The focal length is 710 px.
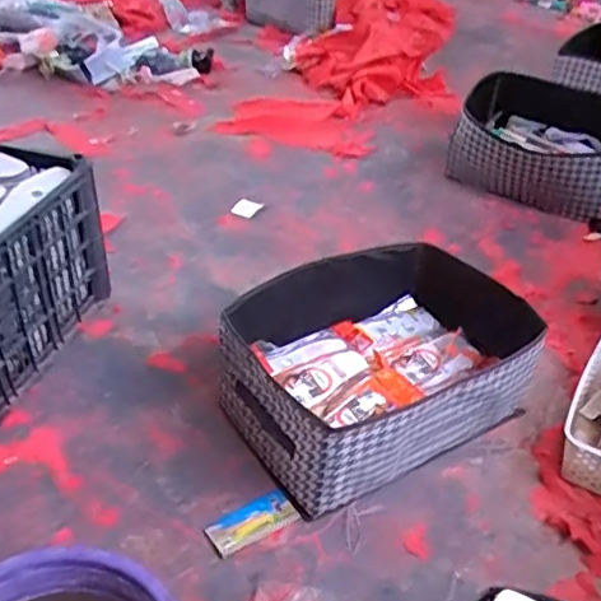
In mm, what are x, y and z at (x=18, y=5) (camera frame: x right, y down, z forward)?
(-815, -851, 2137)

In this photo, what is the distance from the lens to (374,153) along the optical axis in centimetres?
191.5

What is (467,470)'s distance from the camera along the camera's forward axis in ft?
3.418

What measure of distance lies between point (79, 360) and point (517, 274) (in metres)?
0.890

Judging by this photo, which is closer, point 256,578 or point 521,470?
point 256,578

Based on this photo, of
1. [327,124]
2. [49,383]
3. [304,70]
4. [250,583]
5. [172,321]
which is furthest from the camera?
[304,70]

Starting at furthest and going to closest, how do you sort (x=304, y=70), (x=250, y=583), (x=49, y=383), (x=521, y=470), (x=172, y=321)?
(x=304, y=70) → (x=172, y=321) → (x=49, y=383) → (x=521, y=470) → (x=250, y=583)

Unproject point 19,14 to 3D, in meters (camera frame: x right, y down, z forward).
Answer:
(-0.828, -0.842, 2.182)

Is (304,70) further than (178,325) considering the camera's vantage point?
Yes

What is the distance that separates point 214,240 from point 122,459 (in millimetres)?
634

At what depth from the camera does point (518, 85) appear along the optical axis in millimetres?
1856

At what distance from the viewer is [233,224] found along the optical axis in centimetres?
161.4

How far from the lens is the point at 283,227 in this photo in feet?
5.355

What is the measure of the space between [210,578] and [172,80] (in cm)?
161.5

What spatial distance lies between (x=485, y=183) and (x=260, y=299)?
0.805 meters

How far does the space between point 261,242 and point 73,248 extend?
0.399 meters

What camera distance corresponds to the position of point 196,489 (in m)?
1.003

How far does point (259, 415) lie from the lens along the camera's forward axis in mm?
1013

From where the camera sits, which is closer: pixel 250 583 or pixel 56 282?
pixel 250 583

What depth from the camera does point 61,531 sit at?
0.956 m

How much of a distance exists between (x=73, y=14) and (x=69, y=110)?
28.9cm

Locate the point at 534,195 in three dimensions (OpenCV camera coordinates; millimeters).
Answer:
(551, -247, 1670)

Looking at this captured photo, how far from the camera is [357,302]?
1.238 metres
